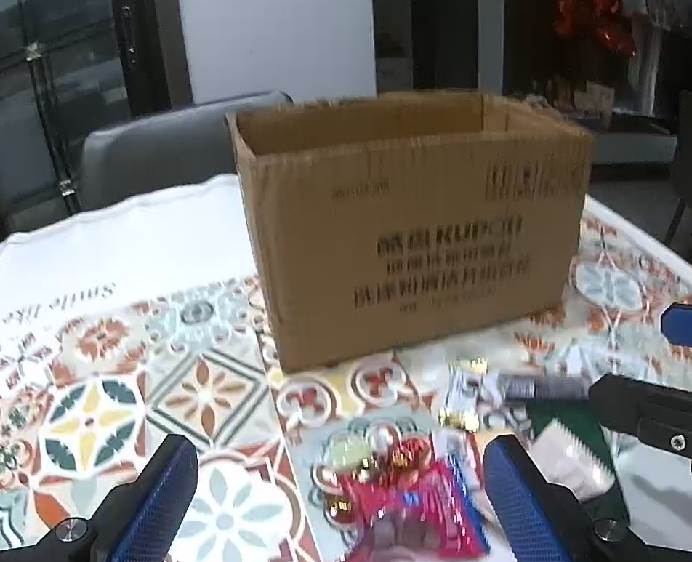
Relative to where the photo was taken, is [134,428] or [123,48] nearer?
[134,428]

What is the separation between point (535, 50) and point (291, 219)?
105.51 inches

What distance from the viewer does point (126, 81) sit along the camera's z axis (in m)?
1.21

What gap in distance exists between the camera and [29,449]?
9.65 inches

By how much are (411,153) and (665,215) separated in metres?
2.71

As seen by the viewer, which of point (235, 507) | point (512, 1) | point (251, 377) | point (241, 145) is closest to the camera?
point (235, 507)

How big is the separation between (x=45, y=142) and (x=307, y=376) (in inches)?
57.52

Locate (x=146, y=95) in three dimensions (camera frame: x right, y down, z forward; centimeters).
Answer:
(-63.4, -61.1, 125.3)

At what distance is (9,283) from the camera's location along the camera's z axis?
45.2 cm

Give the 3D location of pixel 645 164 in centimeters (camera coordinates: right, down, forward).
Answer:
(201.3, -83.5, 246.7)

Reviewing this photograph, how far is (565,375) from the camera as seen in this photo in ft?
0.87

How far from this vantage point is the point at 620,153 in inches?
92.11

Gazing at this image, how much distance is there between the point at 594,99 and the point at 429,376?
271.6 cm

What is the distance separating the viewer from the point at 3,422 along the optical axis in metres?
0.27

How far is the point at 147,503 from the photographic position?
79mm

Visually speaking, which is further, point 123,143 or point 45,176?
point 45,176

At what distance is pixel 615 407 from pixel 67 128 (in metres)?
1.61

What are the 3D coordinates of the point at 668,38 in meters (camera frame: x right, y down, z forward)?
(2.362, -1.863, 2.300)

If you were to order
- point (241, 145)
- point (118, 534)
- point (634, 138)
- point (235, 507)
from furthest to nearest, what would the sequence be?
point (634, 138) → point (241, 145) → point (235, 507) → point (118, 534)

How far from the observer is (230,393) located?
0.953 feet

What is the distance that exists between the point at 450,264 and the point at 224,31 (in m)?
1.23

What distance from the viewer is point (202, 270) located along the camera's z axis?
430 millimetres
